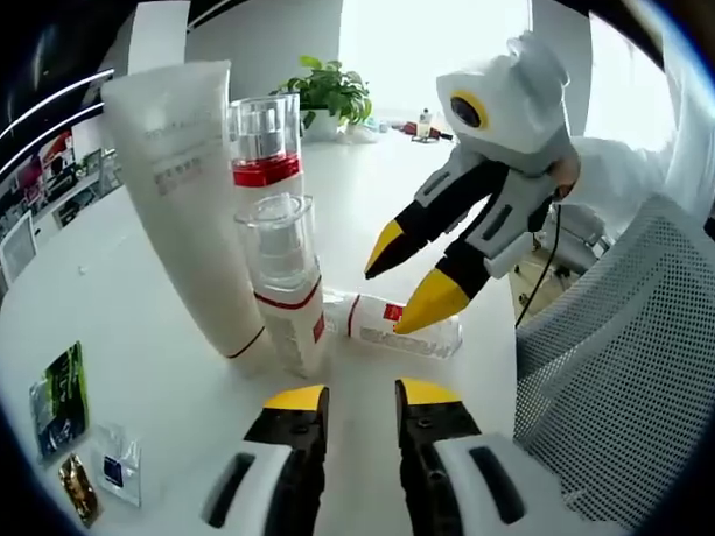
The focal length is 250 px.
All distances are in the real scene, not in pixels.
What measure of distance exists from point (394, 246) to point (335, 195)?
0.856ft

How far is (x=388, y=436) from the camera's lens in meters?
0.13

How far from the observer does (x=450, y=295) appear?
0.430 feet

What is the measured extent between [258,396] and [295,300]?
93 mm

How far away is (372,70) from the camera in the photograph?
1793 mm

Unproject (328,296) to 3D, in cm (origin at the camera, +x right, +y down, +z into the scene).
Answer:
(-2.2, 2.2, 18.8)

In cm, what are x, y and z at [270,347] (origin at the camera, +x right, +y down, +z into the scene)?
(-6.6, 6.0, 17.2)

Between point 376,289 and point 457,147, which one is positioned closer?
point 457,147

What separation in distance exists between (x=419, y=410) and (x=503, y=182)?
0.14 m

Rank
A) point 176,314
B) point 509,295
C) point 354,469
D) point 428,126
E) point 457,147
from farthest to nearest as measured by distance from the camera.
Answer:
point 428,126
point 509,295
point 176,314
point 457,147
point 354,469

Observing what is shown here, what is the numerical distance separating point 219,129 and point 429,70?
7.995ft

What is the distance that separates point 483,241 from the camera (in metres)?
0.12

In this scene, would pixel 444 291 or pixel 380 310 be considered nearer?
pixel 444 291

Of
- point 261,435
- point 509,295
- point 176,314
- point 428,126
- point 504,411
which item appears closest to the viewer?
point 261,435

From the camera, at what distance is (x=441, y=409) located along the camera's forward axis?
0.08 meters

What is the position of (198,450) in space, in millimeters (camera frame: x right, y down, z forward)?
(-104, 119, 101)

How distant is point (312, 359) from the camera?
140 millimetres

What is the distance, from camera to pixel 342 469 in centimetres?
10.9

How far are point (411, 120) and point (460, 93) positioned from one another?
7.671ft

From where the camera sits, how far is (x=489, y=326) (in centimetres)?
19.8

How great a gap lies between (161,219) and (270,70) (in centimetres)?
299.3

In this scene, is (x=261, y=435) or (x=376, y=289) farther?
(x=376, y=289)

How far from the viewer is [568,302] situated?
151 mm
